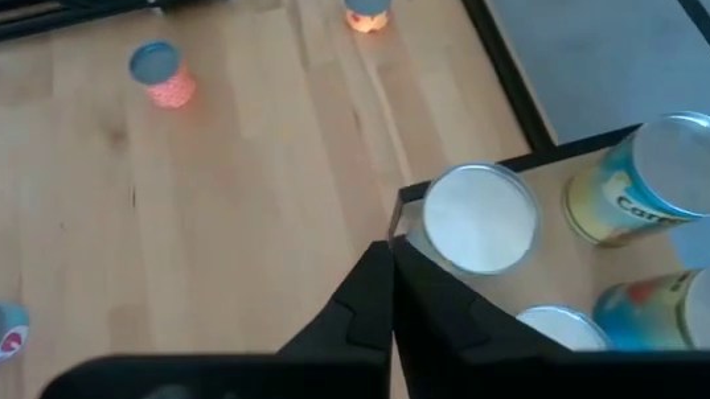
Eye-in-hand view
How far off is the surface at x=188, y=266 from whoever took this picture, in millimetres? Reply in plain English.

Looking through the camera, the surface at x=188, y=266 is about 488 mm away.

Between the surface at x=622, y=229 and the surface at x=335, y=44, which is at greater depth? Reply in plain English.

Comparing how far the surface at x=622, y=229 and the surface at x=335, y=44 are from the camera, the farther is the surface at x=335, y=44.

Looking at this photo, what's the depth of the surface at x=45, y=155, in millimetres? Reply in plain English.

The estimated depth of the surface at x=45, y=155 from the camera is 534 mm.

Depth to the surface at x=11, y=254, please. [millimetres] Reply in plain English.

The photo places the surface at x=11, y=254 at a depth of 495 mm.

I want the one farther from the camera, the surface at x=520, y=16 or the surface at x=366, y=263. Reply in plain English.

Given the surface at x=520, y=16 and the surface at x=366, y=263, the farther one from the lens is the surface at x=520, y=16.

Estimate the distance that separates the surface at x=45, y=155 and the surface at x=188, y=266. [millimetres] Reply in plain English.

In the real scene, the surface at x=45, y=155 and the surface at x=188, y=266 are separated by 247 mm, point to point.

